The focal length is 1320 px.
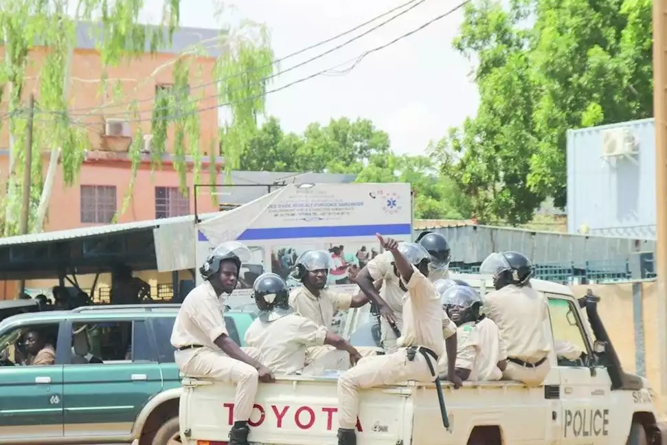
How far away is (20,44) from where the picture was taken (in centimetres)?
3647

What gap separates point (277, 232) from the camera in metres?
19.2

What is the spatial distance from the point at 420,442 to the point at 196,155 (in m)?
30.4

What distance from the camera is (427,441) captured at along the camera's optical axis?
315 inches

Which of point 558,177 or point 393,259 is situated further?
point 558,177

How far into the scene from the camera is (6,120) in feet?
128

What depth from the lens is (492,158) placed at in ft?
132

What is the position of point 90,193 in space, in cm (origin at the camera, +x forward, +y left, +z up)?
(4438, 817, 97)

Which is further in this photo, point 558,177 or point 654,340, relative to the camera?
point 558,177

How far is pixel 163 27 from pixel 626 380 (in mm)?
27220

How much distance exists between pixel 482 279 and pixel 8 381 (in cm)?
545

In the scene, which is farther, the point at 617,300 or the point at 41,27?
the point at 41,27

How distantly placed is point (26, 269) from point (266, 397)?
23979mm

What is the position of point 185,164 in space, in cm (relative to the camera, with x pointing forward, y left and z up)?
(3818, 429, 169)

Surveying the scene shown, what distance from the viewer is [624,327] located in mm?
19862

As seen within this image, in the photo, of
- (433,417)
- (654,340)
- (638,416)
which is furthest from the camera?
(654,340)

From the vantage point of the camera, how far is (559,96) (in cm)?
3580

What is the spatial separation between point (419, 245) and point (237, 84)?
28916mm

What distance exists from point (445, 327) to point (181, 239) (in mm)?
13077

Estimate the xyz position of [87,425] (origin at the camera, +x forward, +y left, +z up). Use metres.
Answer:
(13.32, 2.49, -2.05)

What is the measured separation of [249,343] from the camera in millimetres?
9141

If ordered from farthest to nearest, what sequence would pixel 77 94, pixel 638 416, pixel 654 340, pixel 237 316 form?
1. pixel 77 94
2. pixel 654 340
3. pixel 237 316
4. pixel 638 416

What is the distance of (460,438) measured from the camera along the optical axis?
27.4 ft
